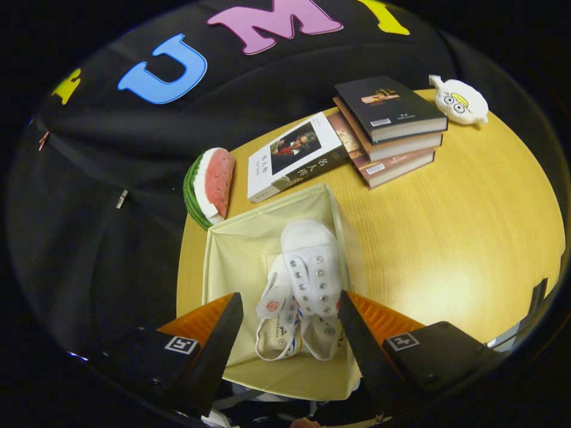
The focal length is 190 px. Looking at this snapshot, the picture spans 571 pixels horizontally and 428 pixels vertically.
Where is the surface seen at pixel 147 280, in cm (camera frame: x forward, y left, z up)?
(71.7, 66.9, -35.6)

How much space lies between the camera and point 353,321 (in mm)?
103

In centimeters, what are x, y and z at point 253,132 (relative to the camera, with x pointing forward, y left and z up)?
(71.6, 12.9, 37.8)

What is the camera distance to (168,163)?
758mm

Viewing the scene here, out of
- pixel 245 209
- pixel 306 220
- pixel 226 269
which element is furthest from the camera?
pixel 245 209

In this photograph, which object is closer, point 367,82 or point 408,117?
point 408,117

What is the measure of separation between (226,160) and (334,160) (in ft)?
1.129

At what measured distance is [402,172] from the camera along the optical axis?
32.6cm

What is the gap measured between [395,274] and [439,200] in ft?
0.579

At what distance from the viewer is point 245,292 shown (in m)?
0.298

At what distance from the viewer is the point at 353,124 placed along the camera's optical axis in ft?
1.156

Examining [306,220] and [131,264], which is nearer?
[306,220]

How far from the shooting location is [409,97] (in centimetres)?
27.2

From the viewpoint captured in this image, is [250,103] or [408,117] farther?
[250,103]

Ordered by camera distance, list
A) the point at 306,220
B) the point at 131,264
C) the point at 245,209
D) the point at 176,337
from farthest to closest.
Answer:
the point at 131,264
the point at 245,209
the point at 306,220
the point at 176,337

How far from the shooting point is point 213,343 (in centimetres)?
7.2

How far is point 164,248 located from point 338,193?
0.900 metres

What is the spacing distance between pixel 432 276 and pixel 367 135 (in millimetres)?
309

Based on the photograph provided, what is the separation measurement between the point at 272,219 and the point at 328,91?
2.069 ft

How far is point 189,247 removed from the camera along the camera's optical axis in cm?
63.8

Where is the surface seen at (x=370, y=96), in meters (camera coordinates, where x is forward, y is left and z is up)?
(0.324, -0.185, 0.303)

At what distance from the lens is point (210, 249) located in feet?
0.878

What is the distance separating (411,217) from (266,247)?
27.2cm
